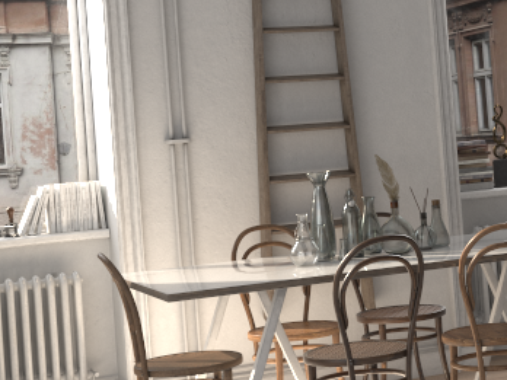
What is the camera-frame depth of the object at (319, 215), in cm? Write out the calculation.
Edges: (317, 171), (324, 261)
True size across the line of sight ≈ 40.1 cm
Apparent size = √((324 - 317)² + (261 - 171)²) = 90 px
Focal length ≈ 1290 px
Depth = focal length × true size / apparent size = 1290 × 40.1 / 90 = 574.8 cm
